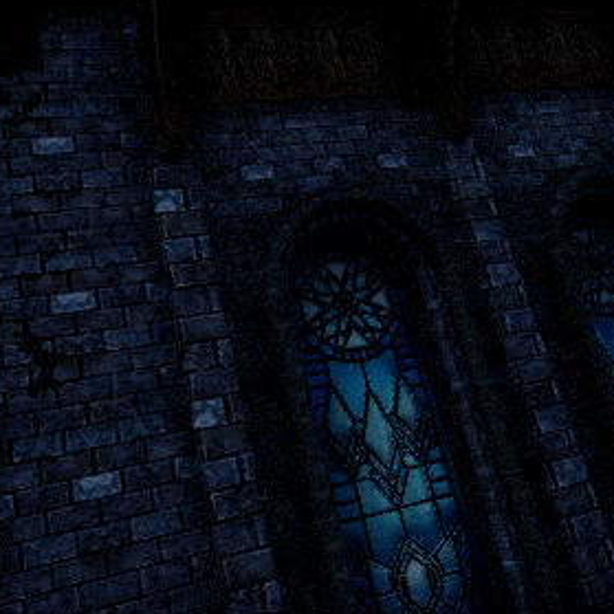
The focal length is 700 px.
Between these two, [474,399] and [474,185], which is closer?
[474,399]

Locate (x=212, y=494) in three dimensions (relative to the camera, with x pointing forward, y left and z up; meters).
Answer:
(5.62, 0.74, -1.45)

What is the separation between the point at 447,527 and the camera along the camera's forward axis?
6.47 m

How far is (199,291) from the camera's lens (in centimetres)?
613

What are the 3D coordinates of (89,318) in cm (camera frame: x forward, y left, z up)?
(590, 180, -8)

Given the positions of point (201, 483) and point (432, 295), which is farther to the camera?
point (432, 295)

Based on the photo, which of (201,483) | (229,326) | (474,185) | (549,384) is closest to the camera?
(201,483)

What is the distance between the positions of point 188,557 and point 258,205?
3106 mm

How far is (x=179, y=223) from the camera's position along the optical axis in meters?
6.30

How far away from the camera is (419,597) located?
621cm

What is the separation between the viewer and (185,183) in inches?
253

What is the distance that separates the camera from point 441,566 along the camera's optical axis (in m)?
6.34

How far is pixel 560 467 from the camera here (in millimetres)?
6411

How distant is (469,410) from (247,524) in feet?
7.30

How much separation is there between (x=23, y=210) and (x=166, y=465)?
8.16ft

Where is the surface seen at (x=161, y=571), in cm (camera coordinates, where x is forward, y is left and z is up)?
(542, 108, -197)

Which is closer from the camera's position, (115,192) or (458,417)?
(115,192)

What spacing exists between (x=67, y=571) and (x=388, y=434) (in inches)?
115

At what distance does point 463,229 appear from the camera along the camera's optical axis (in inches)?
279

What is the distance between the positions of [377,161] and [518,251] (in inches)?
67.8

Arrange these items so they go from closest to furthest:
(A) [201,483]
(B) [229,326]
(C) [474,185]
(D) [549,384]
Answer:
1. (A) [201,483]
2. (B) [229,326]
3. (D) [549,384]
4. (C) [474,185]

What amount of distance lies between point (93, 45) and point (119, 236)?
2.04 m

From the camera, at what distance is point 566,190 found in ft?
23.7
